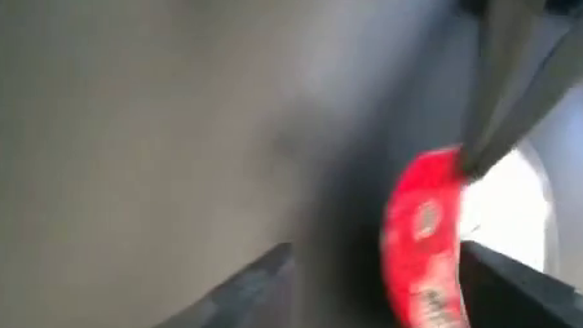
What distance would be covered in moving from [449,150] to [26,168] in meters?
0.163

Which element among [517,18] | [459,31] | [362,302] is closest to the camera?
[517,18]

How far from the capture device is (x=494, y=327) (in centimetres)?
7.9

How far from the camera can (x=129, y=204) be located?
0.181m

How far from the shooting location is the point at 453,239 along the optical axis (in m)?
0.127

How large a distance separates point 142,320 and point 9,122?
0.324 feet

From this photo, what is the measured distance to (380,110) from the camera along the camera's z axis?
23.6cm

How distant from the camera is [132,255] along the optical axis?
17.1 cm

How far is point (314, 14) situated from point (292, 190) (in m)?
0.120

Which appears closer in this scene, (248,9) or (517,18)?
(517,18)

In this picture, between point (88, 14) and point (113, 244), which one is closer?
point (113, 244)

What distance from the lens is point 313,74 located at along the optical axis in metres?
0.237

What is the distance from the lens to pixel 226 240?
182 millimetres

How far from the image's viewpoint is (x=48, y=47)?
0.209 metres

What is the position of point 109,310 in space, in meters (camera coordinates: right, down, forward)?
(-0.066, 0.054, 0.160)

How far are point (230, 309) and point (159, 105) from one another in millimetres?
155

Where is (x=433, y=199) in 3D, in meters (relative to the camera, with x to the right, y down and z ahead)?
(0.047, 0.012, 0.133)

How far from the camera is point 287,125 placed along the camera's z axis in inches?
8.55

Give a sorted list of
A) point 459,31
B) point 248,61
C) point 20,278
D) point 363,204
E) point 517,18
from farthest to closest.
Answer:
point 459,31
point 248,61
point 363,204
point 20,278
point 517,18

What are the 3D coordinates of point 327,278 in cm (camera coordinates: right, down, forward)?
(1.6, 5.0, 18.3)

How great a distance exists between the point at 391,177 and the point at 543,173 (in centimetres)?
10.7

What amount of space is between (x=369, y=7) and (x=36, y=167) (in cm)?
20.7
